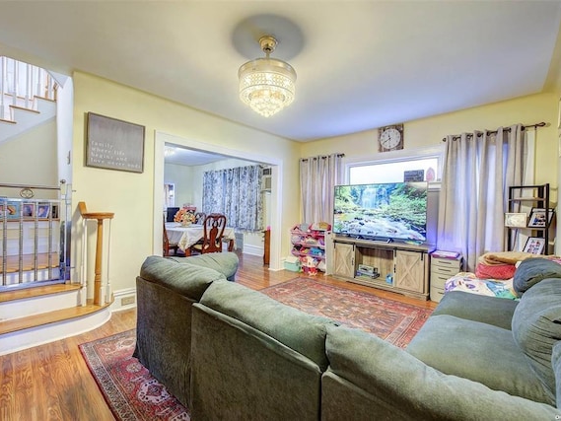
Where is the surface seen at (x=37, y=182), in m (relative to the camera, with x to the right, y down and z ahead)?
(-3.56, -0.40, 3.74)

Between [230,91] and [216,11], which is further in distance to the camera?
[230,91]

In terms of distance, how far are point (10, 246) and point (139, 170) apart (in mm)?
2014

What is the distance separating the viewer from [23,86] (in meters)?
3.66

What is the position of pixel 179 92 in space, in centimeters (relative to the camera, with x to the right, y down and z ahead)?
(-116, -136, 296)

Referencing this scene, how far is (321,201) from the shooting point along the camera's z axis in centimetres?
484

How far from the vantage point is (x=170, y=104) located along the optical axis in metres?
3.23

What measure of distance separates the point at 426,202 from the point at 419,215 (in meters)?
0.19

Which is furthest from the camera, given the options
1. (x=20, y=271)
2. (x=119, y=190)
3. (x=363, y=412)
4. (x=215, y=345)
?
(x=119, y=190)

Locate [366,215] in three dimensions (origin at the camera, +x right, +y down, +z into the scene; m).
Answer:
(1.33, 0.08, 4.07)

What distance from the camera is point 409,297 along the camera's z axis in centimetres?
354

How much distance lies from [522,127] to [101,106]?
467cm

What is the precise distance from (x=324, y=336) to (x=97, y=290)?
103 inches

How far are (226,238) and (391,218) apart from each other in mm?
3263

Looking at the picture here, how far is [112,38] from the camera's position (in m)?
2.03

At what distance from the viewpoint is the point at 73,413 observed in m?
1.44

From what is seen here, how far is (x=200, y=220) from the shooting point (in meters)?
6.84

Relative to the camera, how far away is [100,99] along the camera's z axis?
2.68 metres

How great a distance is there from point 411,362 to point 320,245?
3.87 metres

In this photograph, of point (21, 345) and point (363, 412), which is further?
point (21, 345)

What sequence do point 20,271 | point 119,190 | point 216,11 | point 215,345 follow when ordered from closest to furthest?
1. point 215,345
2. point 216,11
3. point 20,271
4. point 119,190

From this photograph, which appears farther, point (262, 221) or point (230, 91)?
point (262, 221)

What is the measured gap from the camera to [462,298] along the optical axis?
6.76 feet
